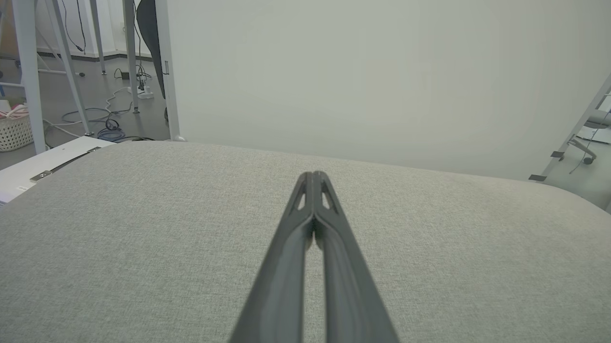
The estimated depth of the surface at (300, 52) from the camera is 23 inches.
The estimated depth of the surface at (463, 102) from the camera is 25 inches.
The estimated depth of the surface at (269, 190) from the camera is 13 inches.
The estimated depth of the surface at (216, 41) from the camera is 22 inches.
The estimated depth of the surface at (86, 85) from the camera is 69 inches.
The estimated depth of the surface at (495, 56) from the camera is 22 inches.
